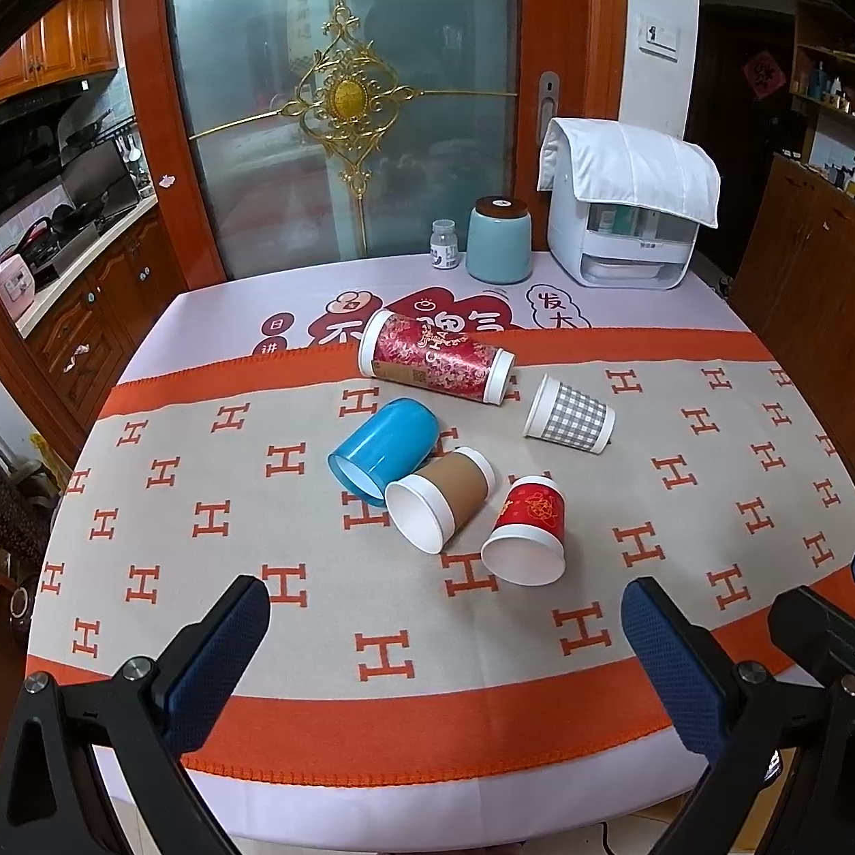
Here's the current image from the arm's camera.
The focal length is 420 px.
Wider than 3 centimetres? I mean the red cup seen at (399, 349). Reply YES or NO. YES
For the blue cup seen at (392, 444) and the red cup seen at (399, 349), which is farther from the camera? red cup
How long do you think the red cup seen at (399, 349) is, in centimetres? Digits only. 16.9
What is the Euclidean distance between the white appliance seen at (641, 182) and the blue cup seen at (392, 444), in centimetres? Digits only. 53.8
